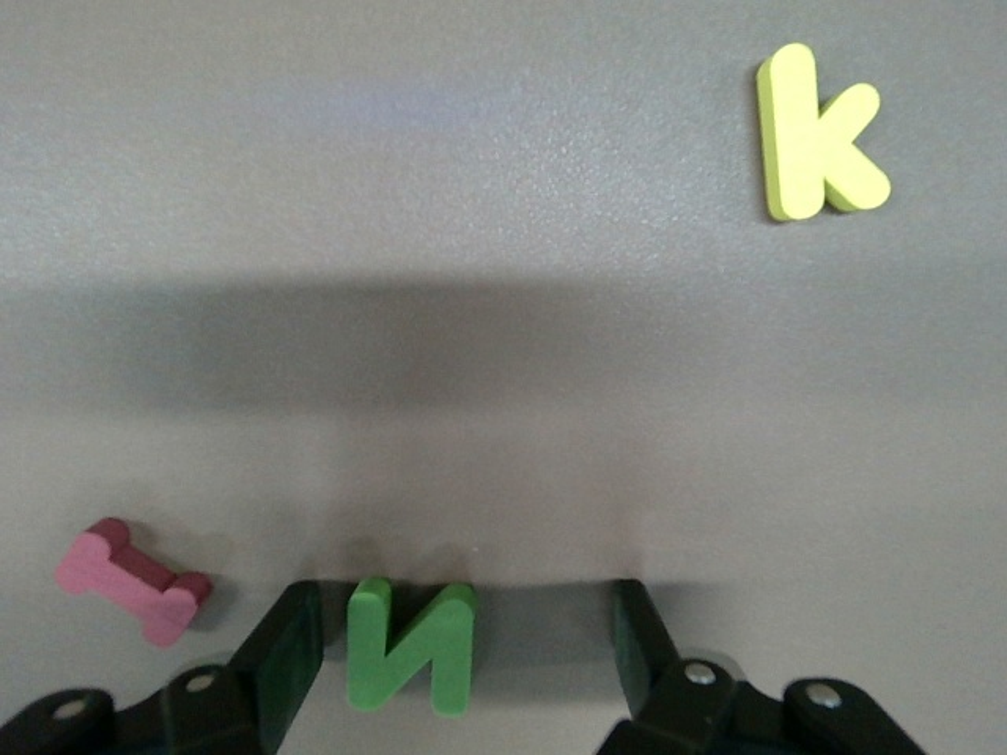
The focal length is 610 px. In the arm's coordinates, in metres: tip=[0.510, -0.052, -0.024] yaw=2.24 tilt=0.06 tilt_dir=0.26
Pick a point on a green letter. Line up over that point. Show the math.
Green letter: at (438, 636)
Spot straight below the gripper: (466, 601)
Error right in the picture ≈ -0.005 m
Error up in the picture ≈ 0.005 m (measured in the arm's xy plane; from this camera angle, the point appears below the landing spot)
Picture right, in the arm's axes = (cos(yaw), sin(yaw)) = (cos(2.24), sin(2.24)) = (-0.620, 0.784)
Picture up, in the arm's axes = (-sin(yaw), cos(yaw)) = (-0.784, -0.620)
Move = error right × picture right + error up × picture up = -0.005 × (-0.620, 0.784) + 0.005 × (-0.784, -0.620) = (-0.001, -0.007) m
Target = tip + move = (0.510, -0.052) + (-0.001, -0.007) = (0.509, -0.059) m
Distance to move = √((-0.001)² + (-0.007)²) = 0.007 m
Already lined up (within 0.02 m)? 0.007 < 0.02, so yes
